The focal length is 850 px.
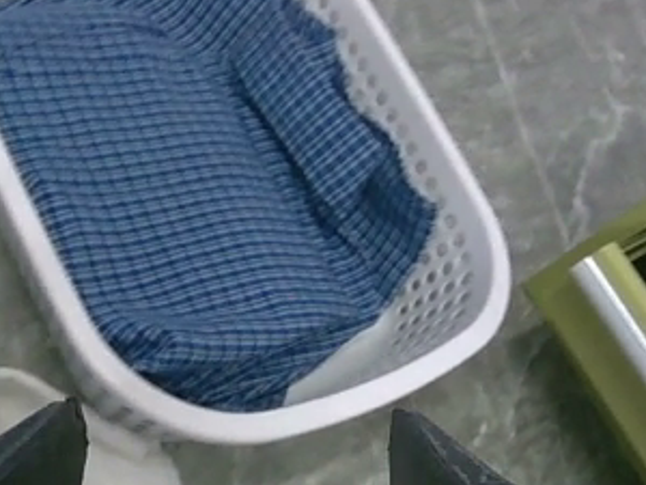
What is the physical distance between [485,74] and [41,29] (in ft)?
1.193

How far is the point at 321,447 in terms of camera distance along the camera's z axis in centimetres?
43.4

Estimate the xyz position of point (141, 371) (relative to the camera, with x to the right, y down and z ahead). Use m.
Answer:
(-0.072, 0.051, 0.327)

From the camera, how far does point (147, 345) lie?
33.6 cm

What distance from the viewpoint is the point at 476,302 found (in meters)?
0.426

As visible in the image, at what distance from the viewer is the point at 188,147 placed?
425 millimetres

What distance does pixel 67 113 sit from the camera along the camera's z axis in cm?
40.3

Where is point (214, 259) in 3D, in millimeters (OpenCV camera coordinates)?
(-51, 8, 389)

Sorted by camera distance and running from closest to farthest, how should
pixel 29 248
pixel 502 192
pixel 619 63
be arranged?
pixel 29 248, pixel 502 192, pixel 619 63

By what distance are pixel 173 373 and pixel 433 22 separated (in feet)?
1.396

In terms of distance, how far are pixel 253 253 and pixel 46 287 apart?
0.115 metres

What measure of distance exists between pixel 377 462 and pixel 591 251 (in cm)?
17.7

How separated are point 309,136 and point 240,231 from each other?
7.7 centimetres

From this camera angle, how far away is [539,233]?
0.605 meters

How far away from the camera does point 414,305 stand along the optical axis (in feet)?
1.554

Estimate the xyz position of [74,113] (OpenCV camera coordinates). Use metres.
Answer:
(-0.119, -0.062, 0.405)

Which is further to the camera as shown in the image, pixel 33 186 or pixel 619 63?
pixel 619 63

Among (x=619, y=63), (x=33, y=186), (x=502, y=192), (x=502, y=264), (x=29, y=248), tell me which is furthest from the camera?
(x=619, y=63)

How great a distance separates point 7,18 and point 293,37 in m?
0.147

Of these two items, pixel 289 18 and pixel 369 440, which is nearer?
pixel 369 440

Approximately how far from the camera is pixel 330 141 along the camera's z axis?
0.450 meters

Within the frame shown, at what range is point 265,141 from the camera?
47.2 centimetres

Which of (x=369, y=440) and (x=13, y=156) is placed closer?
(x=13, y=156)
